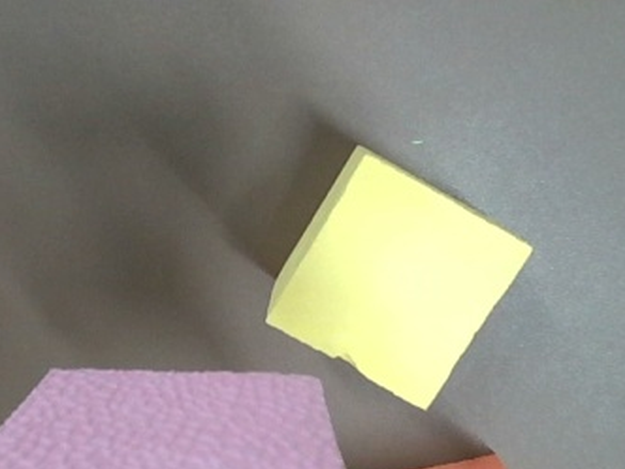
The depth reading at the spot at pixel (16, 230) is 11.4 inches.
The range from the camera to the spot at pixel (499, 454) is 11.6 inches.
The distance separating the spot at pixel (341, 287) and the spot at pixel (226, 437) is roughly 4.2 inches.
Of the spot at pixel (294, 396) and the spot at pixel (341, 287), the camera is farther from the spot at pixel (341, 287).
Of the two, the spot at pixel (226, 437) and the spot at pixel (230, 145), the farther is the spot at pixel (230, 145).
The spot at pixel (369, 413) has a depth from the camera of 11.6 inches.
